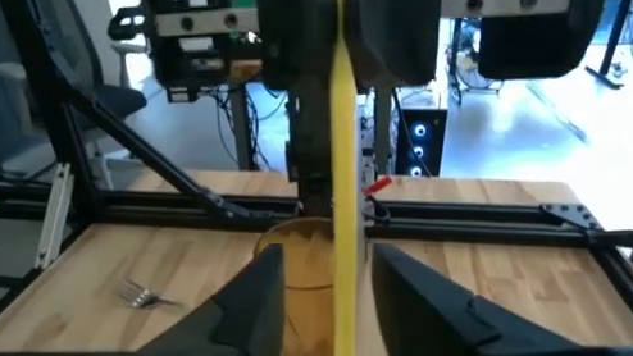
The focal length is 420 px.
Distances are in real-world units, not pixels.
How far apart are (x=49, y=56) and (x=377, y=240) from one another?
1.625 feet

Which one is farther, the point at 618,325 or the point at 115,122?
the point at 115,122

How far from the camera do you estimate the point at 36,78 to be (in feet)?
1.752

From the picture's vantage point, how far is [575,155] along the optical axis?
2737mm

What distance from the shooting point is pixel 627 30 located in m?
3.968

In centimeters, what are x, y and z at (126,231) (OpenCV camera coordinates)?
(-29.3, 8.2, 62.6)

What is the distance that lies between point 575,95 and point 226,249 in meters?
4.003

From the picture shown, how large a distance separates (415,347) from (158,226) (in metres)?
0.618

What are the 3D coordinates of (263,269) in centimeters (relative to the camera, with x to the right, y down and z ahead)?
(-1.1, 1.9, 8.7)

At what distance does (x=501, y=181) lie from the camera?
710 mm

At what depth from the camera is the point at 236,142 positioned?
1740mm

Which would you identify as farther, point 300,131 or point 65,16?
point 65,16

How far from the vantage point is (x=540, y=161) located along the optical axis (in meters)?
2.668

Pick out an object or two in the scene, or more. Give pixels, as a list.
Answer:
- yellow handle (341,159)

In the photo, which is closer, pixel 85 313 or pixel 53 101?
pixel 85 313

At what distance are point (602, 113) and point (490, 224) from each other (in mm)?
3402

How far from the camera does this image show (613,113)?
329.8 cm

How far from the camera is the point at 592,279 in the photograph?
0.505 metres
